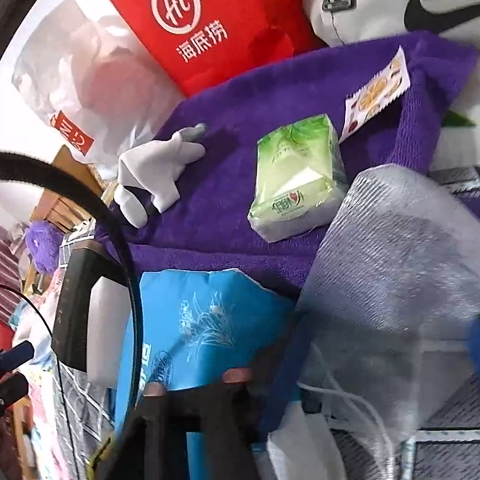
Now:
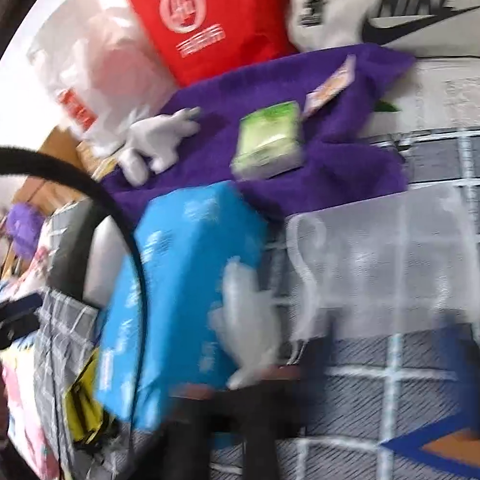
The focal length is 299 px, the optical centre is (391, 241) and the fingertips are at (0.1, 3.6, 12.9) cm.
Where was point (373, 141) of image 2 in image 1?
[457, 177]
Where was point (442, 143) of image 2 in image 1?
out of view
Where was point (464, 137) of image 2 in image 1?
out of view
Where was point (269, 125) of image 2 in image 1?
[296, 155]
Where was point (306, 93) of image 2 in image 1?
[343, 99]
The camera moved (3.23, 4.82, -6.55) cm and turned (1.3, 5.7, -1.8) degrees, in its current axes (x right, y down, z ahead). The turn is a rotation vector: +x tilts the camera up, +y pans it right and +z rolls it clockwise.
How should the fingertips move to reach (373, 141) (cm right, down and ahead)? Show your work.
Same point in image 1: (457, 177)
Lens distortion: small
Corrected for the turn = (457, 177) rotated by (-1.3, -5.7, 1.8) degrees = (428, 187)
Parallax in x = 428 - 373 = 55 px
Pixels from centre = 428 - 391 = 37 px
Depth = (focal length · move right - pixels from centre · move ahead) / parallax = (299 · 3.23 - 37 · (-6.55)) / 55 = (965.77 - (-242.35)) / 55 = 1208.12 / 55 = 22.0 cm
Right of the camera ≈ -1.4 cm
Down from the camera ≈ -7.7 cm
Offset = (right, down, depth) - fingertips = (-1.4, -7.7, 22.0) - (0.1, 3.6, 12.9) = (-1.5, -11.3, 9.1) cm
Would the fingertips close on that exact spot? no
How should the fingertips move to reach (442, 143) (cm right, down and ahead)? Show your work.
Same point in image 1: out of view, so can't triangulate
Estimated depth ≈ 20.3 cm
Right of the camera ≈ 3.6 cm
Down from the camera ≈ -7.0 cm
Offset = (right, down, depth) - fingertips = (3.6, -7.0, 20.3) - (0.1, 3.6, 12.9) = (3.5, -10.6, 7.4) cm
Would the fingertips close on that exact spot? no
